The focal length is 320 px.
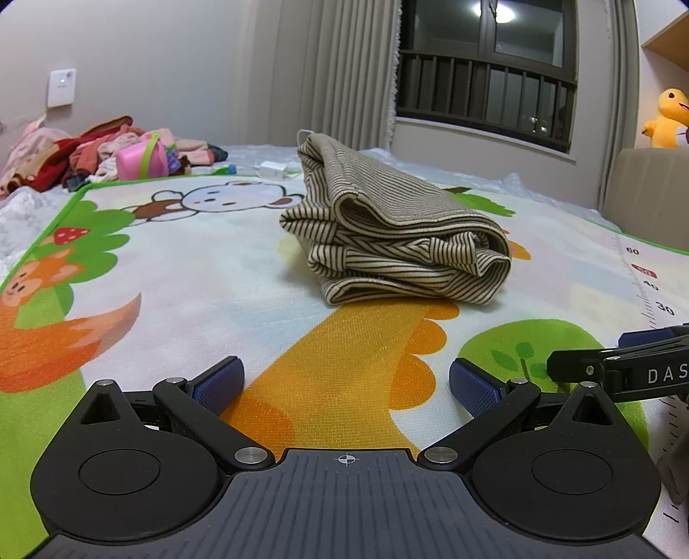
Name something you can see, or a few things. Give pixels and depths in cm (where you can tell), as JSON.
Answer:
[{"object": "bright play mat", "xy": [181, 258], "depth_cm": 24.5}, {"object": "yellow soft toy", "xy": [665, 118]}, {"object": "dark barred window", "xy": [487, 82]}]

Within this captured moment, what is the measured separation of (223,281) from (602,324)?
314mm

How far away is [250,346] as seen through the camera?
6.41 inches

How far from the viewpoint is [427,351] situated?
0.554ft

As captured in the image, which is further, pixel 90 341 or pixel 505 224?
pixel 505 224

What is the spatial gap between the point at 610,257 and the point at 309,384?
1.701 feet

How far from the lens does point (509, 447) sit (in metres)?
0.06

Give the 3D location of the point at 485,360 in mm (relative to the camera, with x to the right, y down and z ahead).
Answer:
(80, 45, 166)

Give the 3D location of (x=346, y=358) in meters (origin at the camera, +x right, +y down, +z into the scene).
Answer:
(0.001, 0.039, 0.161)

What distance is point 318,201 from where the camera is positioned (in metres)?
0.21

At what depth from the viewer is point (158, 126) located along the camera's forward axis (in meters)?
1.24

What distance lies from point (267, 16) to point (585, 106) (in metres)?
2.15

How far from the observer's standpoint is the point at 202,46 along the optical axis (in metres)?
1.24

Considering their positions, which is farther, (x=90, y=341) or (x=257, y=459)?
(x=90, y=341)

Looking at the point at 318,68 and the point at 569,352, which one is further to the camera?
the point at 318,68

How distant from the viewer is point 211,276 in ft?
0.73

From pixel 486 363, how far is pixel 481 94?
2317 millimetres

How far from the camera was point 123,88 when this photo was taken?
981mm
